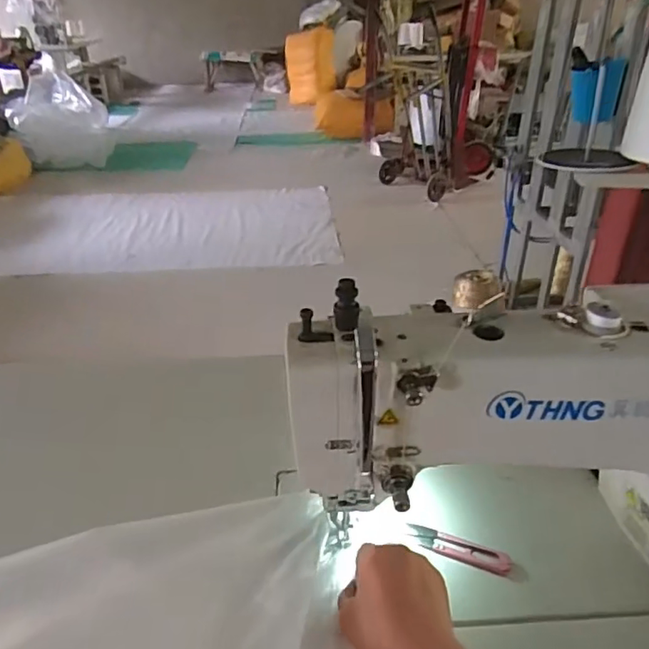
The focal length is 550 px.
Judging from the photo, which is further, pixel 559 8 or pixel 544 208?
pixel 544 208

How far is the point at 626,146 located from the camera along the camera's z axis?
0.692 meters

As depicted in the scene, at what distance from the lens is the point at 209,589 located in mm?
410

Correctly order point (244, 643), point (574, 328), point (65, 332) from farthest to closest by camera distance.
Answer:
point (65, 332) > point (574, 328) > point (244, 643)

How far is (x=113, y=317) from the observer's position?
2.678 metres

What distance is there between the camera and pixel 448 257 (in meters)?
2.694

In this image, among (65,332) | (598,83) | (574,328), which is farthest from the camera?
(65,332)

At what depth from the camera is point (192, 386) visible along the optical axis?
2.017m

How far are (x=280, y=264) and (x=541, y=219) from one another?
4.218 ft

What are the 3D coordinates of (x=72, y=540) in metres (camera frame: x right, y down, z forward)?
(-0.188, 0.161, 0.410)

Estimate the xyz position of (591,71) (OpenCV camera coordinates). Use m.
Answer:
(0.717, -0.679, 1.477)

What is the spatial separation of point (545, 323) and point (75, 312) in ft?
8.573

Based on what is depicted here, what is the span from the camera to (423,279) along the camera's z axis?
2529 millimetres

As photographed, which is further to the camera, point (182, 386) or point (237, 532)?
point (182, 386)

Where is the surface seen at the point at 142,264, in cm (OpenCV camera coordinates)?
(-89.0, -29.6, 269.9)

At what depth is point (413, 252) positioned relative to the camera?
9.035ft

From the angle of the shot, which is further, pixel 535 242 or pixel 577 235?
pixel 535 242

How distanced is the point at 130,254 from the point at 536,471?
2557mm

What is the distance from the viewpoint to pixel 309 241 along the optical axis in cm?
285.4

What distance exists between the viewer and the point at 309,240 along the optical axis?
2869 millimetres

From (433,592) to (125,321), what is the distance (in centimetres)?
252.4

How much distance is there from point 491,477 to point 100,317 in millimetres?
2458

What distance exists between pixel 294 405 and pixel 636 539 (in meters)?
0.350
